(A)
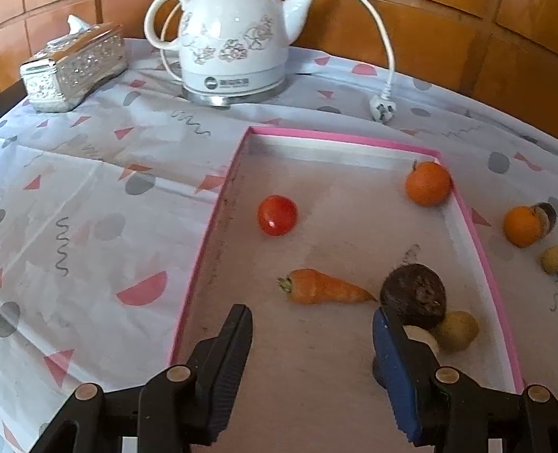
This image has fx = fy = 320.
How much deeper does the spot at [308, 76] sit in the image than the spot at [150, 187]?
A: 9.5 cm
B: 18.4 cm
B
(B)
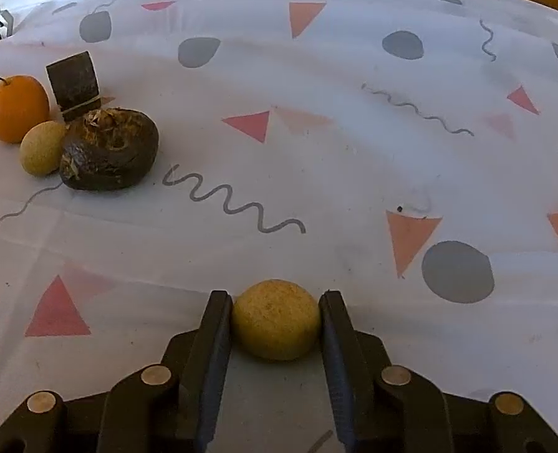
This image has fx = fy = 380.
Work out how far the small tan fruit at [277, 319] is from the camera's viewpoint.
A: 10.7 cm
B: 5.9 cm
A
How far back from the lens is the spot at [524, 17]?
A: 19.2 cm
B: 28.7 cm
B
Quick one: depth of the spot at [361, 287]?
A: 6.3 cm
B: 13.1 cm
B
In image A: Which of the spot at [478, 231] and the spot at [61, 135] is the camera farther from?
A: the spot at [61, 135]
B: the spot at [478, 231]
A
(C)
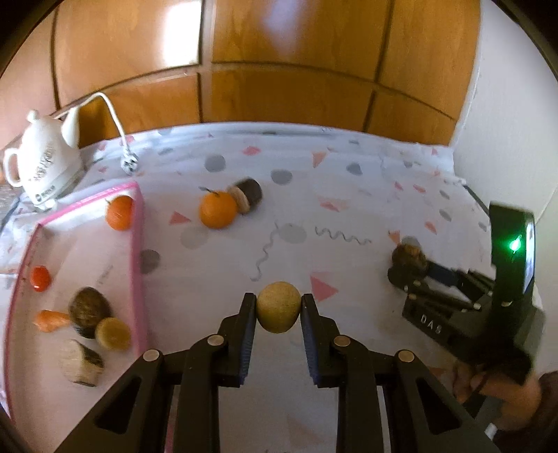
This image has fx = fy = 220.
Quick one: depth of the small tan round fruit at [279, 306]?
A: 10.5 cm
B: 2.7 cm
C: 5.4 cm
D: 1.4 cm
A
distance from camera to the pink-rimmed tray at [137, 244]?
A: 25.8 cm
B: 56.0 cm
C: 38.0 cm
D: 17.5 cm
D
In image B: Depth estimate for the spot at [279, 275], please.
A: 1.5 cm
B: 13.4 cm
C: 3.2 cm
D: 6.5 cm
B
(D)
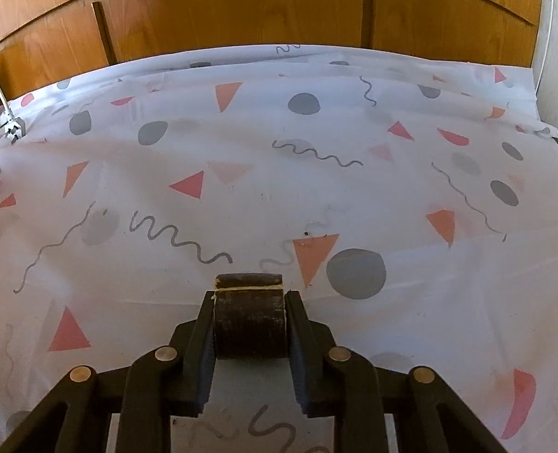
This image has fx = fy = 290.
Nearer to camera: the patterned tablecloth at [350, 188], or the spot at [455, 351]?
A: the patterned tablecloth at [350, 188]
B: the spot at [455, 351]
B
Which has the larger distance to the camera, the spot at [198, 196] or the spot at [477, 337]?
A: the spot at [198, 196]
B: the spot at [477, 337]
A
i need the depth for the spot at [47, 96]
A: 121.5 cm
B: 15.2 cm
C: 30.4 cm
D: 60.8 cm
C
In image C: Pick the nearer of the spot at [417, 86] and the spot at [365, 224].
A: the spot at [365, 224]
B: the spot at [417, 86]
A
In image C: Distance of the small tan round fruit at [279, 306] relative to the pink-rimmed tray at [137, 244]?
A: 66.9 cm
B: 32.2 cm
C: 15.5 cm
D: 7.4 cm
C
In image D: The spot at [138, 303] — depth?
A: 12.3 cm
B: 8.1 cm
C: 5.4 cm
A
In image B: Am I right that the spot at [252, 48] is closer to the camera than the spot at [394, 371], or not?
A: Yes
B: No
B
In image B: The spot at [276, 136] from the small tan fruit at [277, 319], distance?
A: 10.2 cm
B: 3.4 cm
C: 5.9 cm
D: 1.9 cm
A
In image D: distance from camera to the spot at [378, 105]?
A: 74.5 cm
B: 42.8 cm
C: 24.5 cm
C
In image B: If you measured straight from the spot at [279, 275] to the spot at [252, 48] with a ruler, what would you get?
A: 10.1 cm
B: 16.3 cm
B
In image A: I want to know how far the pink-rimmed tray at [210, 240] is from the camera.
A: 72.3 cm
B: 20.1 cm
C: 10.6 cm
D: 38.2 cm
B
